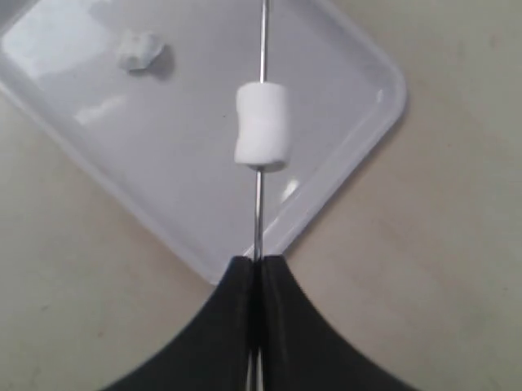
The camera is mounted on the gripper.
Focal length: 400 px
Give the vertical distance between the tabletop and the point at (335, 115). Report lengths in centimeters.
0.0
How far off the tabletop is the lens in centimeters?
27.8
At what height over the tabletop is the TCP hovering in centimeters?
15.5
